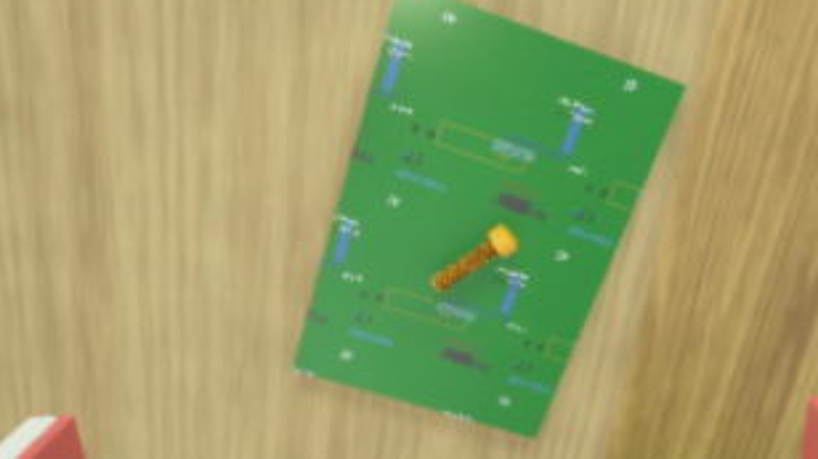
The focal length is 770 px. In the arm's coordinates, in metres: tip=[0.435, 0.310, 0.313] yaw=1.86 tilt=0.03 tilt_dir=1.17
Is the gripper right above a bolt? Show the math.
Bolt: pixel (476, 258)
Spot straight below the gripper: (466, 122)
Error right in the image ≈ 0.003 m
Error up in the image ≈ -0.070 m
Image right, in the arm's axes = (cos(yaw), sin(yaw)) = (cos(1.86), sin(1.86)) = (-0.285, 0.958)
Image up, in the arm's axes = (-sin(yaw), cos(yaw)) = (-0.958, -0.285)
Move = error right × image right + error up × image up = 0.003 × (-0.285, 0.958) + (-0.070) × (-0.958, -0.285) = (0.066, 0.023) m
New position = tip + move = (0.435, 0.310) + (0.066, 0.023) = (0.501, 0.333) m
Length of the move = √(0.066² + 0.023²) = 0.070 m
Lined up (within 0.02 m)? 0.070 ≥ 0.02, so no
